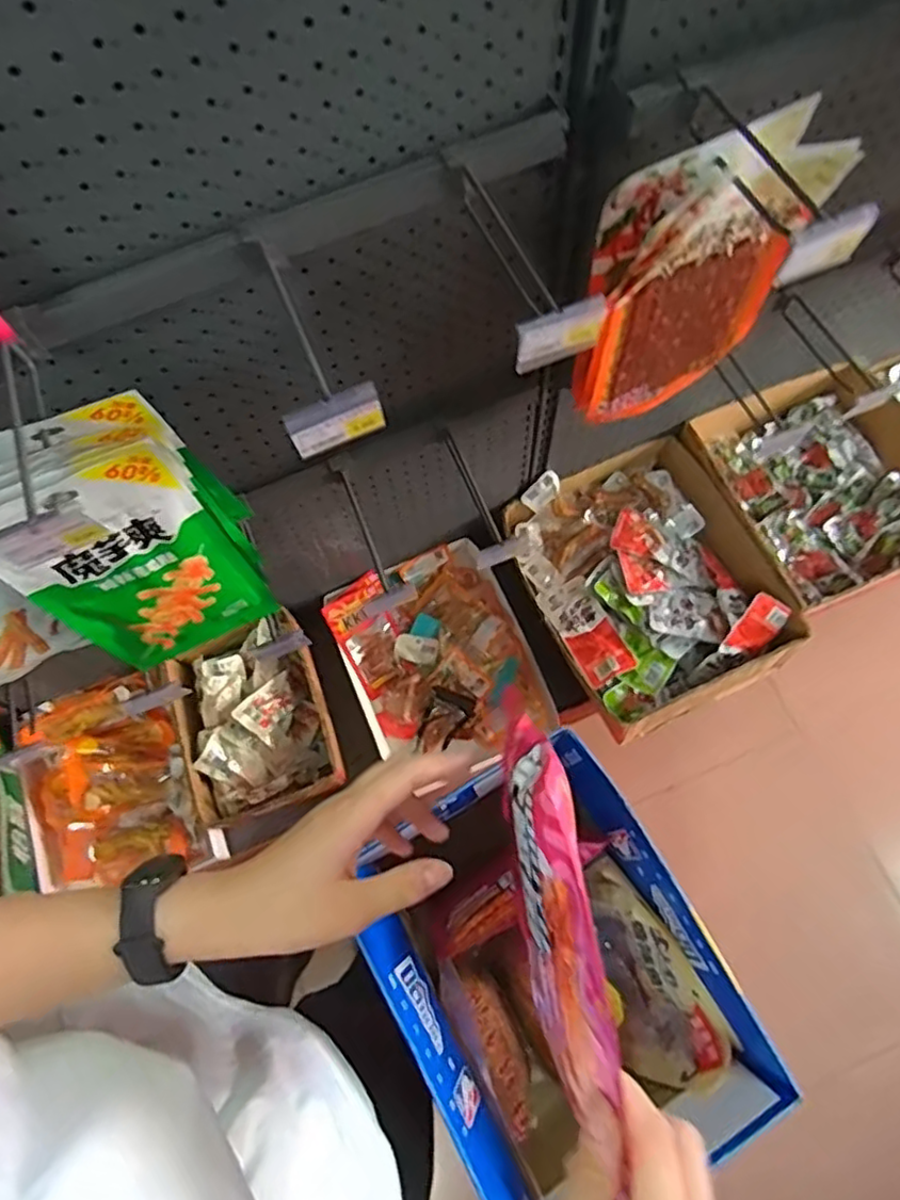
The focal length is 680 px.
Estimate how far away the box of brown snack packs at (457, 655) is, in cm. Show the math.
Edges: (414, 557), (494, 749)
Actual size: about 34.9 cm
Apparent size = sqrt((494 - 414)^2 + (749 - 557)^2) = 208 px
Depth = focal length * actual size / apparent size = 680 * 34.9 / 208 = 114.1 cm
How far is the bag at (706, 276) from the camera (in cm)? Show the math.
Edges: (772, 166), (613, 422)
Actual size: about 29.0 cm
Apparent size = sqrt((772 - 613)^2 + (422 - 166)^2) = 301 px
Depth = focal length * actual size / apparent size = 680 * 29.0 / 301 = 65.5 cm
